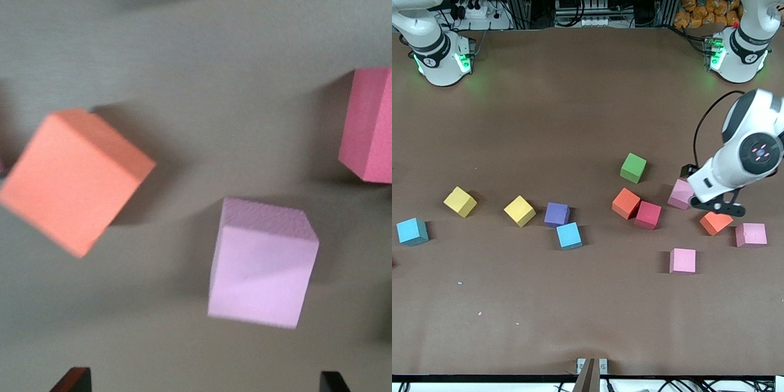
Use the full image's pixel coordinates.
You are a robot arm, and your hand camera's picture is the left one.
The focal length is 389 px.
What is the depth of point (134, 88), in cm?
25.4
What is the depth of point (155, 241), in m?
0.297
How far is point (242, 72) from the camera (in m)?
0.251
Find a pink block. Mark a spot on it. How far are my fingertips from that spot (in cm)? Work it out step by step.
Where the fingertips would meet: at (205, 391), depth ≈ 16.4 cm
Pink block: at (261, 262), depth ≈ 23.5 cm
Forward = object depth - fingertip depth = 23.5 - 16.4 = 7.1 cm
Right of the fingertips ≈ 2.9 cm
Down from the fingertips ≈ -5.1 cm
Total distance = √(forward² + right² + down²) = √(7.1² + 2.9² + (-5.1)²) = 9.2 cm
